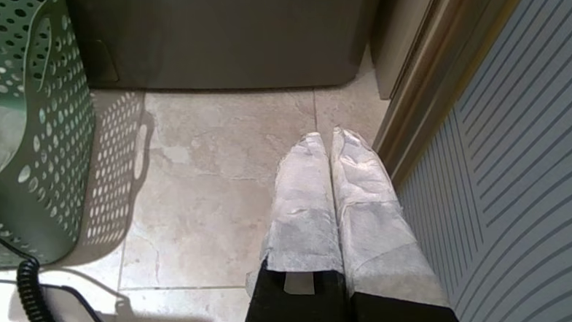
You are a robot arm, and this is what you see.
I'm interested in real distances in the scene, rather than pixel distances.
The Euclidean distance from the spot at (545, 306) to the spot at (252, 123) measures 678 mm.
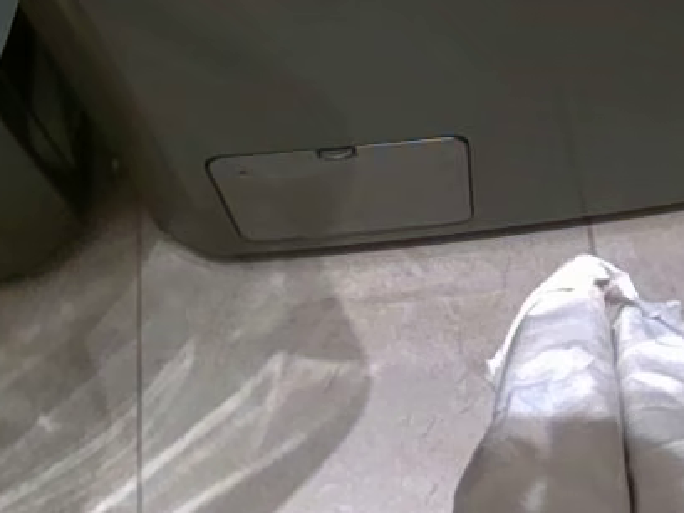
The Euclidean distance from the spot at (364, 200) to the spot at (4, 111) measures 223 mm.
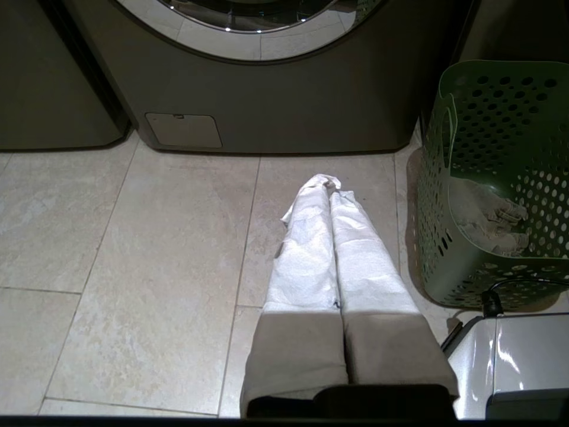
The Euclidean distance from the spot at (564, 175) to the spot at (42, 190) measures 1143 mm.
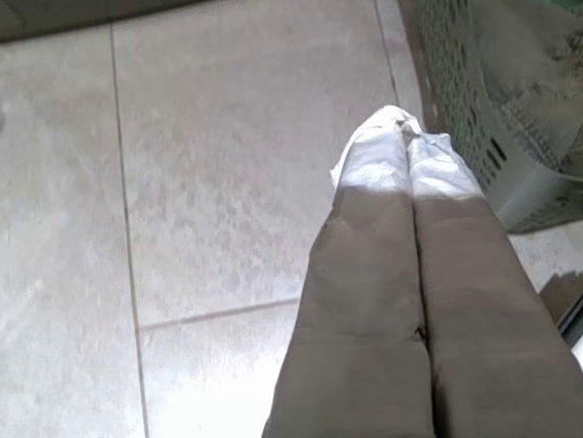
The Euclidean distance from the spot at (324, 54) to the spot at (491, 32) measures 214 mm.
